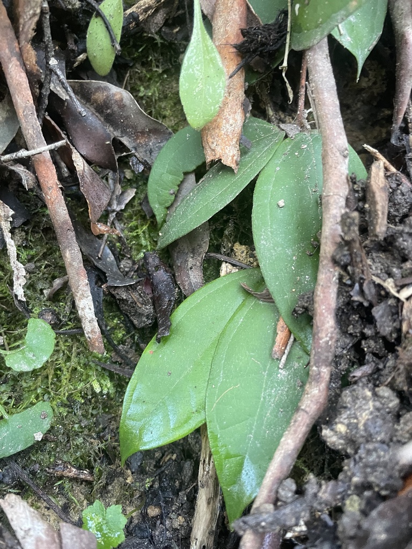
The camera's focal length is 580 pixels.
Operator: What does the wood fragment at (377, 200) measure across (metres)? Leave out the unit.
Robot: 0.007
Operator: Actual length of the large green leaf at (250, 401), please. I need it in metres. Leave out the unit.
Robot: 0.076
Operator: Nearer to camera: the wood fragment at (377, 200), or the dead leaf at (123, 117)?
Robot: wood fragment
